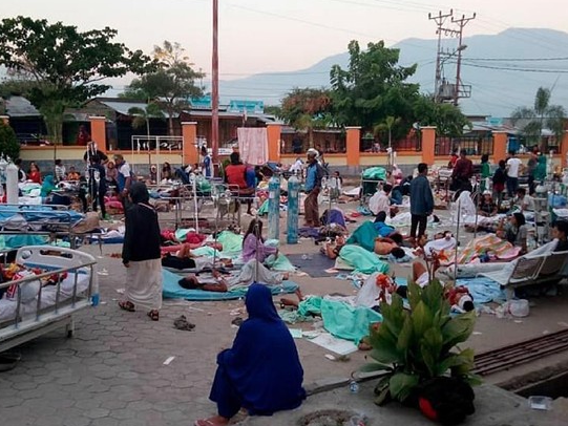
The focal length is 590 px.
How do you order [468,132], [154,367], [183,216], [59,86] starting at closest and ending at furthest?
[154,367] → [183,216] → [59,86] → [468,132]

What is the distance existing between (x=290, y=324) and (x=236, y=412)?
9.13 feet

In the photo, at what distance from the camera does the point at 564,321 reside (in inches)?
300

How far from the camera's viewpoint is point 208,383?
5472 millimetres

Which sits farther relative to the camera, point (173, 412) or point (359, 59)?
point (359, 59)

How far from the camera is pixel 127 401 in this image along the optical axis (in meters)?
5.02

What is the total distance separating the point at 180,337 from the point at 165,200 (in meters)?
10.5

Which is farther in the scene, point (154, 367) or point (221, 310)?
point (221, 310)

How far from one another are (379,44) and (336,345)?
2822cm

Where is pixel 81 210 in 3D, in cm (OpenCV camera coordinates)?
(-534, -7, 1556)

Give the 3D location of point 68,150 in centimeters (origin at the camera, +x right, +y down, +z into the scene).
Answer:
(-910, -264, 2494)

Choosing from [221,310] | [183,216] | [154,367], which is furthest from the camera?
[183,216]

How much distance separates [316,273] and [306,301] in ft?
7.39

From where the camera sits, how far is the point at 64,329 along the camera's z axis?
21.8ft

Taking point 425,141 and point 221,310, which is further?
point 425,141

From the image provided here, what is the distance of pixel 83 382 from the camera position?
537 centimetres

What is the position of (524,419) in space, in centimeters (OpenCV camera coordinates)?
(176, 151, 437)

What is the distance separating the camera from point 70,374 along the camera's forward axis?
5541 millimetres

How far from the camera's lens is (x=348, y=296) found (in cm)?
842

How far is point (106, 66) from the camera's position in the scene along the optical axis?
2864 cm

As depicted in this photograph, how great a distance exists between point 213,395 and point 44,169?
22.3m

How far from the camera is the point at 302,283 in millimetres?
9206

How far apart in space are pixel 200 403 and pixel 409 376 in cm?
178
